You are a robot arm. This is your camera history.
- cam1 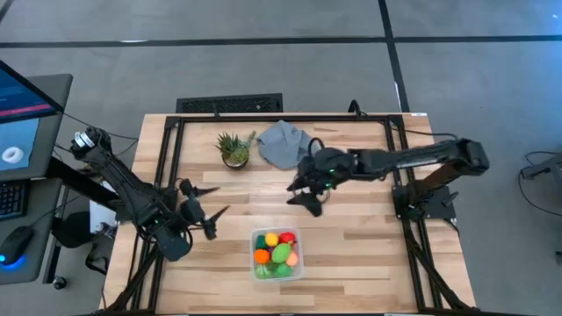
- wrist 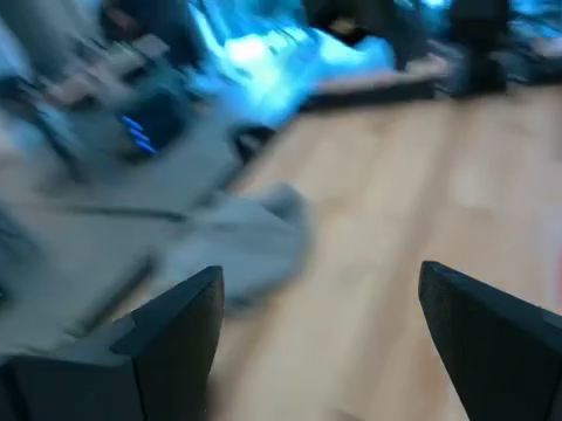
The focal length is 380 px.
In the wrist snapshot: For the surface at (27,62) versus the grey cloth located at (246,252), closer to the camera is the grey cloth located at (246,252).
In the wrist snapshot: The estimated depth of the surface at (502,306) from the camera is 74 millimeters.
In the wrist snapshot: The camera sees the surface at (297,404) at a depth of 317 millimeters.
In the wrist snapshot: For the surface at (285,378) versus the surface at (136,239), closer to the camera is the surface at (285,378).
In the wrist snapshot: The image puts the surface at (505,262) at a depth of 358 millimeters.
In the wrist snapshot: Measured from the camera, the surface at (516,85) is 605 millimeters away.
